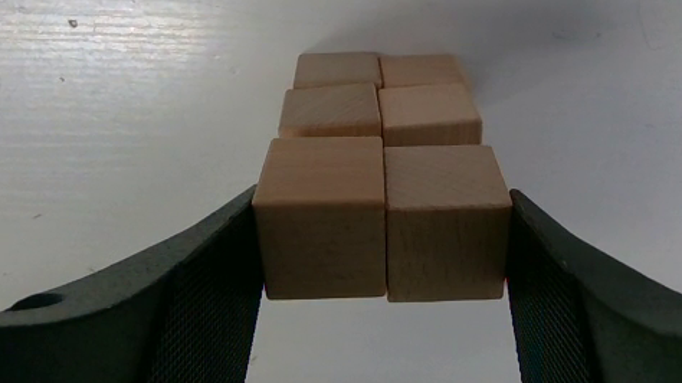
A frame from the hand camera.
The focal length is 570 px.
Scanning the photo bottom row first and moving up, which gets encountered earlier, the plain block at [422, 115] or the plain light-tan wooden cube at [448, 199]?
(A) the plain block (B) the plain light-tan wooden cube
B
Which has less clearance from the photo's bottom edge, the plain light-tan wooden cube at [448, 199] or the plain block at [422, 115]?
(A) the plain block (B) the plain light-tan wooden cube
B
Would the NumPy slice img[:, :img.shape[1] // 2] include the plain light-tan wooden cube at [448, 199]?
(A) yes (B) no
B
